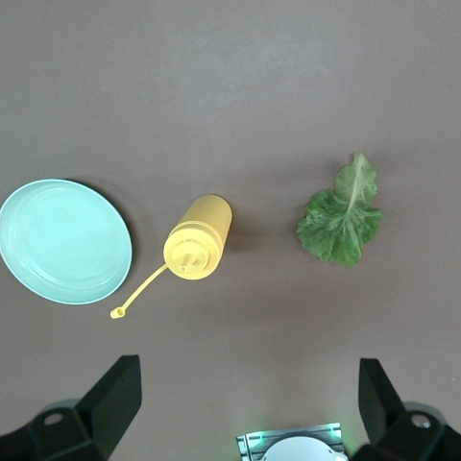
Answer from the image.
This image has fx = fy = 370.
If only the right half of the picture were kept, would the green lettuce leaf be cropped out?
no
If a robot asked for the rightmost of the green lettuce leaf and the yellow squeeze bottle at x=193, y=250 picked the green lettuce leaf, did it make a mistake?
no
